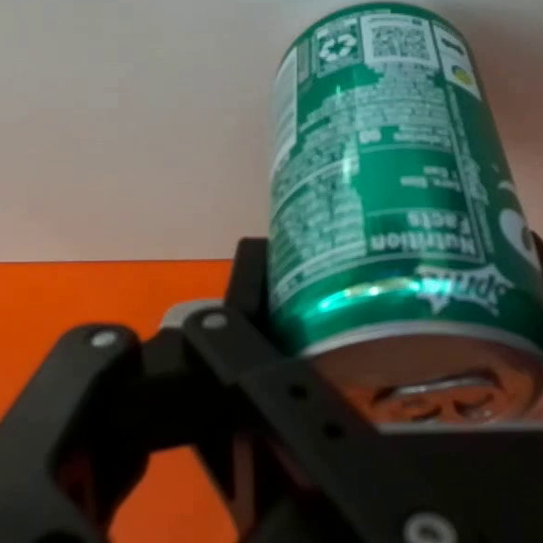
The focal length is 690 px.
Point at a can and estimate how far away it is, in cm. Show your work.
Location: (403, 168)
Edges: (268, 243), (521, 204)
Size in the image = sqrt((521 - 268)^2 + (243 - 204)^2) = 256 px
Actual size ≈ 5.2 cm
Distance = focal length * actual size / size in the image = 690 * 5.2 / 256 = 14.0 cm
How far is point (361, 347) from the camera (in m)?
0.116
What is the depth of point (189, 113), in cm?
24.3
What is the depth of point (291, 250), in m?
0.135
